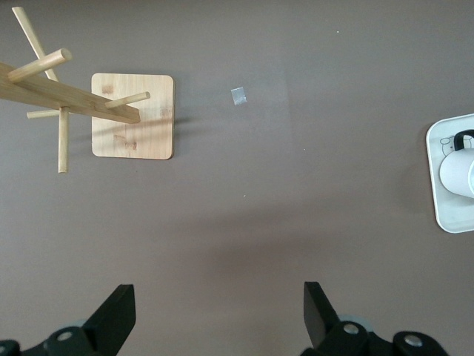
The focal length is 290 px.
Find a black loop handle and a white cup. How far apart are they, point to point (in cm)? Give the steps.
Black loop handle: at (458, 144), depth: about 53.0 cm
White cup: at (456, 170), depth: about 50.7 cm
Offset in the image plane: about 5.4 cm
Depth offset = 53.0 - 50.7 = 2.3 cm
Total distance = sqrt(offset in the image plane^2 + depth offset^2) = sqrt(5.4^2 + 2.3^2) = 5.9 cm
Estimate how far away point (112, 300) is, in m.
0.129
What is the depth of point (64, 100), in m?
0.334
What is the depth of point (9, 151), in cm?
58.4
